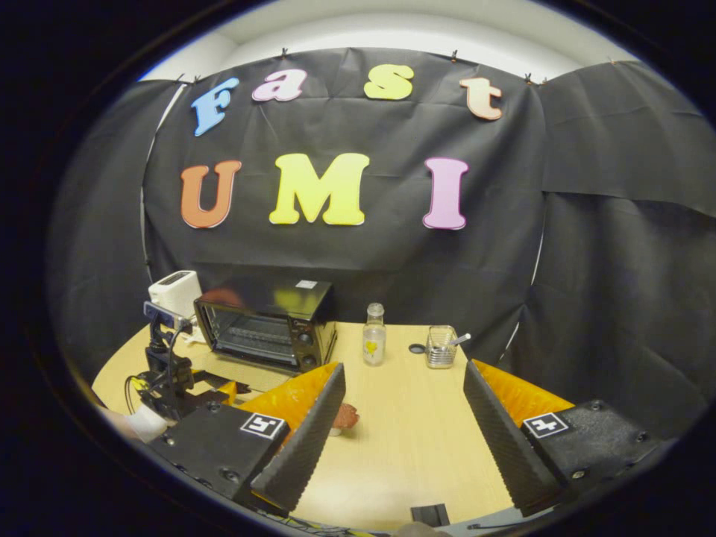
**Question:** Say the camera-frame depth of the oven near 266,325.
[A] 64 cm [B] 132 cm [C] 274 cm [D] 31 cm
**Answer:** [A] 64 cm

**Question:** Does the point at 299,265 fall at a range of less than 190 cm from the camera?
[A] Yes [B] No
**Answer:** [A] Yes

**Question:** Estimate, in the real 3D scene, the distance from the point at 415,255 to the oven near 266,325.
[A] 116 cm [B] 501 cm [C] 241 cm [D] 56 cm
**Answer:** [D] 56 cm

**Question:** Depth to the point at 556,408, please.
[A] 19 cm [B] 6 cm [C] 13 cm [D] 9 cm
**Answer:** [B] 6 cm

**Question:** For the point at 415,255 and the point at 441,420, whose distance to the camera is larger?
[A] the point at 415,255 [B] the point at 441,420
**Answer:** [A] the point at 415,255

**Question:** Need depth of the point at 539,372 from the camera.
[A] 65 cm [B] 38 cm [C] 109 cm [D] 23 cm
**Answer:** [A] 65 cm

